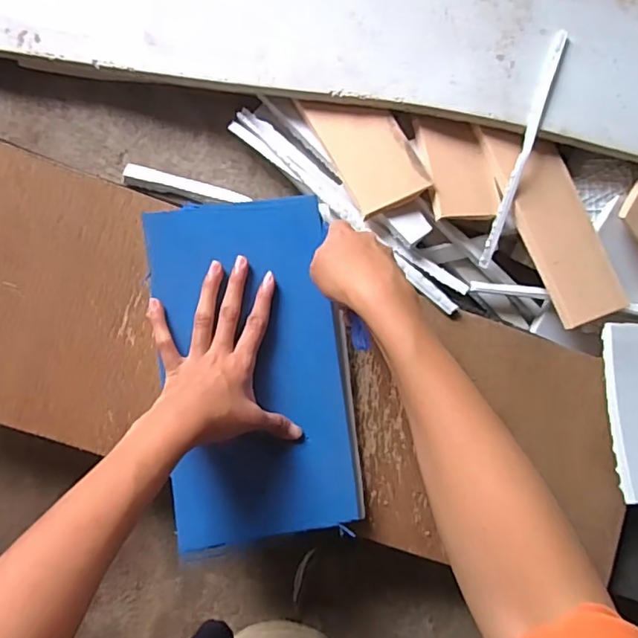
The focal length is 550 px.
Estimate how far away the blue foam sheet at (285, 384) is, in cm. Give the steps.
Edge pixels: (236, 203), (272, 537)
Physical size ≈ 28.6 cm
Size in the image = √((272 − 236)² + (537 − 203)²) = 336 px
Distance from the camera = focal length × physical size ÷ size in the image = 550 × 28.6 ÷ 336 = 46.8 cm
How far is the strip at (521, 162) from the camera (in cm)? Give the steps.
Edge pixels: (563, 29), (483, 268)
Physical size ≈ 24.9 cm
Size in the image = √((563 − 483)² + (268 − 29)²) = 252 px
Distance from the camera = focal length × physical size ÷ size in the image = 550 × 24.9 ÷ 252 = 54.3 cm
